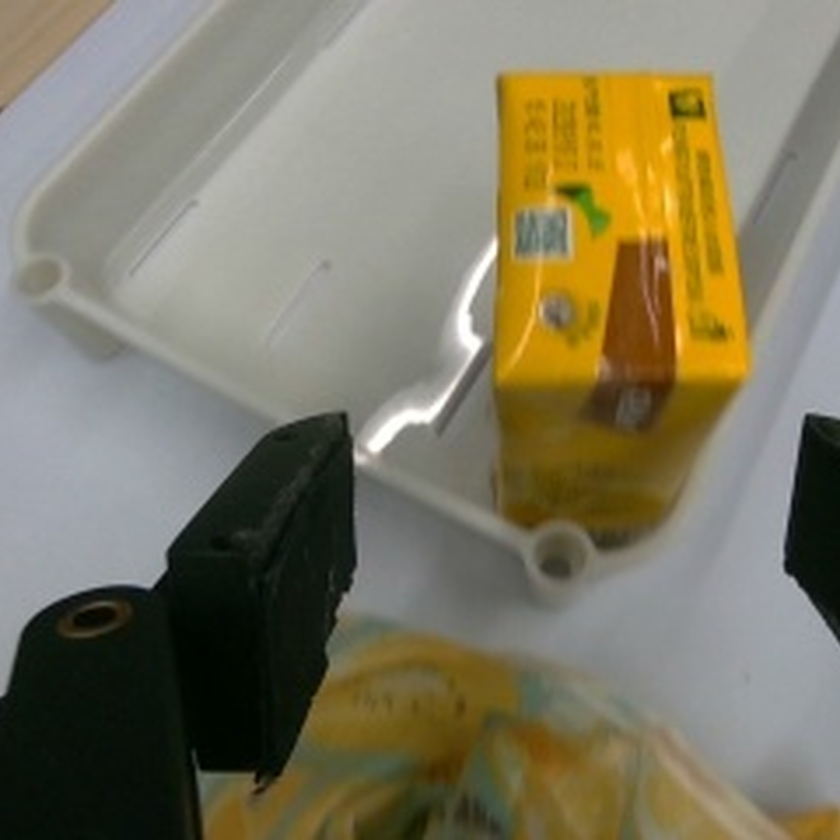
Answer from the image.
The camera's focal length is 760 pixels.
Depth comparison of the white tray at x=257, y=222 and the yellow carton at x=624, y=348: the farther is the white tray.
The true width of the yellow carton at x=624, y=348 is 4.0 cm.
